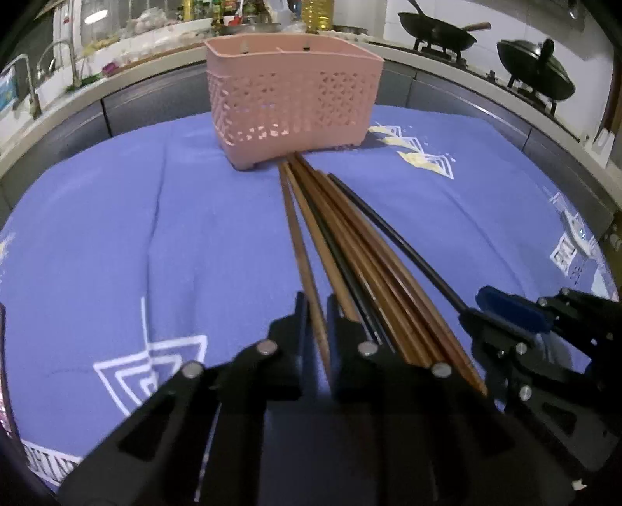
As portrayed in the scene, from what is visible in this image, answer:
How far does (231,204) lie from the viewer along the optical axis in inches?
6.78

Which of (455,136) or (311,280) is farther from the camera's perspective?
(455,136)

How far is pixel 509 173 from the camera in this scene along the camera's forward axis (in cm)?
28.1

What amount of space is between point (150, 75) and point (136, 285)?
58.2cm

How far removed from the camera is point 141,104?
1.314ft

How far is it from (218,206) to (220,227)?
0.02 meters

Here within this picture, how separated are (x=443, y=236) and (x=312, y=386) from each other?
0.482 ft

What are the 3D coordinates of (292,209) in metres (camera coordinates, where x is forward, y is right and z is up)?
(0.173, -0.016, 0.027)

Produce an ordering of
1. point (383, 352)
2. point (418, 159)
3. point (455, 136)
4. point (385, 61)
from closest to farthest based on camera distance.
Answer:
point (383, 352)
point (418, 159)
point (455, 136)
point (385, 61)

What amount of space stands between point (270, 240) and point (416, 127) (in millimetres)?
321

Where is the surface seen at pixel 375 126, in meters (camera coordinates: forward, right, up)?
(0.301, 0.086, 0.169)

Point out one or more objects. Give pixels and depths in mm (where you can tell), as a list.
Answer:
- blue cloth (116, 233): 144 mm
- pink perforated basket (292, 97): 170 mm
- stove (439, 53)

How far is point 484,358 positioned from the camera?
0.10 metres

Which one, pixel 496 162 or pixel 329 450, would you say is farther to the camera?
pixel 496 162

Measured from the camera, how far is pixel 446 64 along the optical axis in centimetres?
44.6

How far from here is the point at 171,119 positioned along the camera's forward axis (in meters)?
0.49

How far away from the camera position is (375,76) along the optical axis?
0.618 feet

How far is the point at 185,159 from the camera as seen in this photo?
21.0cm
